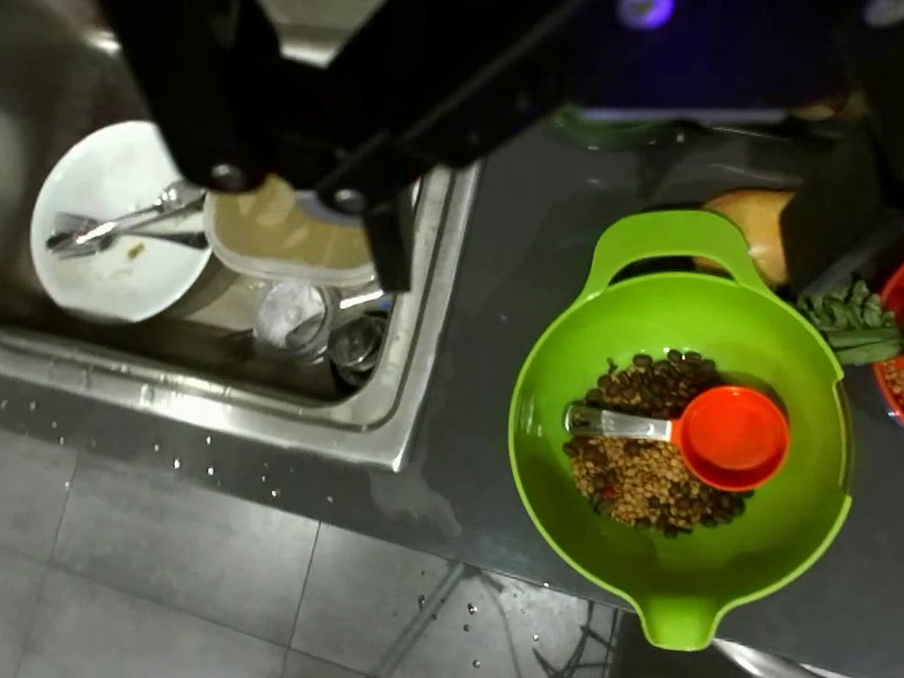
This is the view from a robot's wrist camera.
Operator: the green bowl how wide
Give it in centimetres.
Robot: 20.6 cm
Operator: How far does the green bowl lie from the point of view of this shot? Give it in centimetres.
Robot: 44.5 cm
